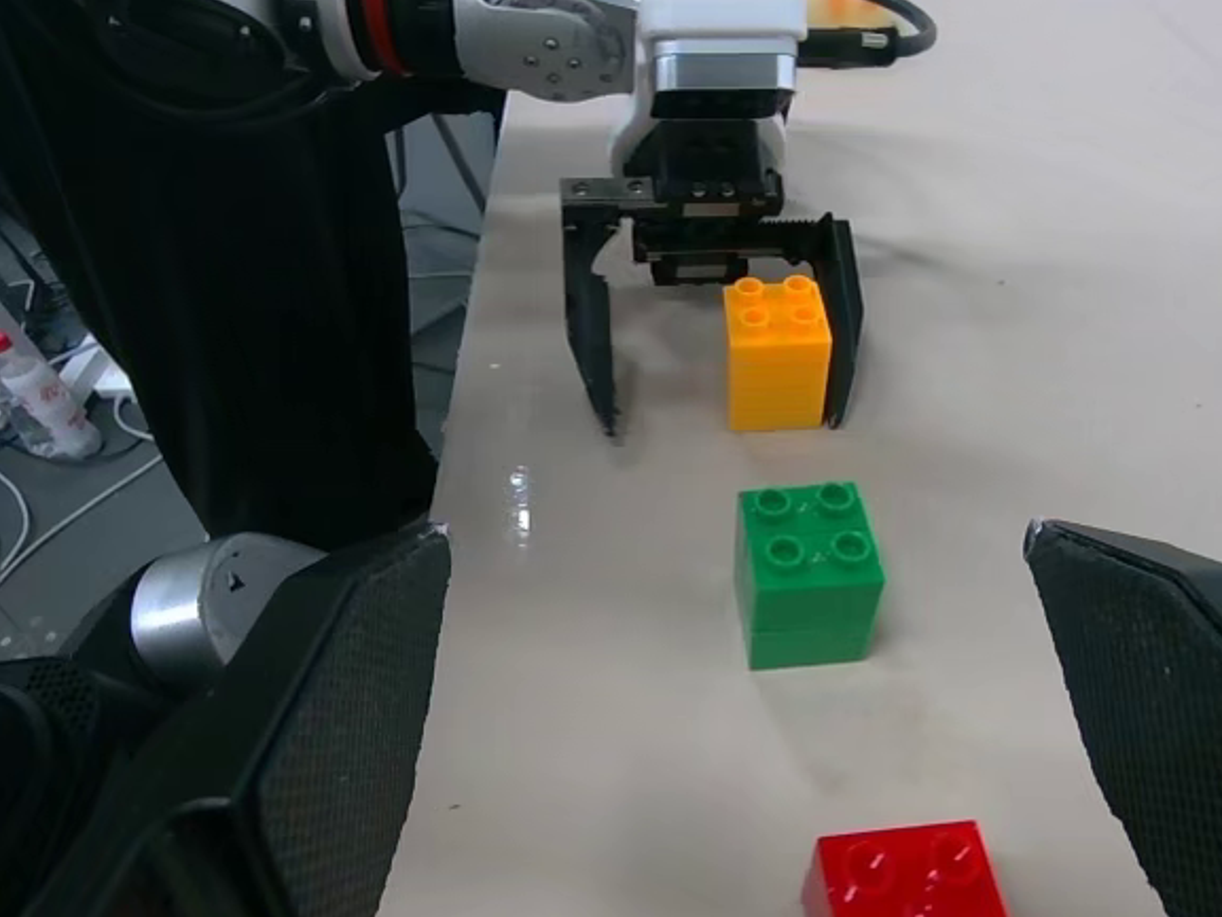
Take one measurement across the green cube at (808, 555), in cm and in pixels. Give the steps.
Physical size ≈ 4.5 cm
Opposite edges: (802, 486), (818, 663)
Size in the image = √((818 - 802)² + (663 - 486)²) = 178 px
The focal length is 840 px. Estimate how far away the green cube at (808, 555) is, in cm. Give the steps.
Depth = focal length · physical size / size in the image = 840 · 4.5 / 178 = 21.2 cm
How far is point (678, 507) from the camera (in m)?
0.252
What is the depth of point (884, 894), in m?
0.146
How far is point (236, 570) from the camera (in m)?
0.379
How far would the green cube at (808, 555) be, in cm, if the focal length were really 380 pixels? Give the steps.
Depth = focal length · physical size / size in the image = 380 · 4.5 / 178 = 9.6 cm
